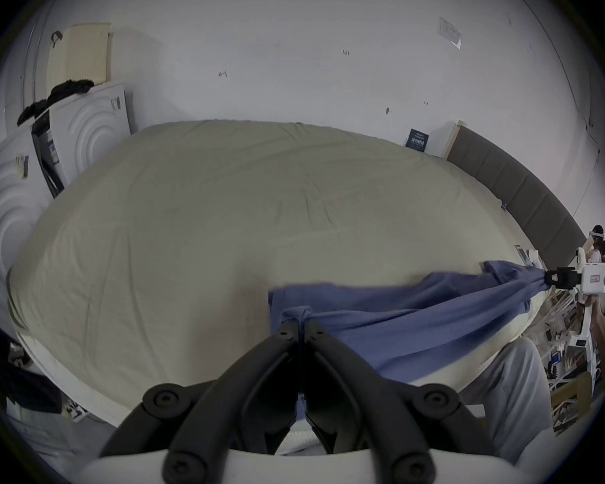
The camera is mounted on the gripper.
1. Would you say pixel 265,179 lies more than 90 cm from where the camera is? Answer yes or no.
No
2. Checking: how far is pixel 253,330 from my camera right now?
20.4 cm
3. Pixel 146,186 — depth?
35.0 cm
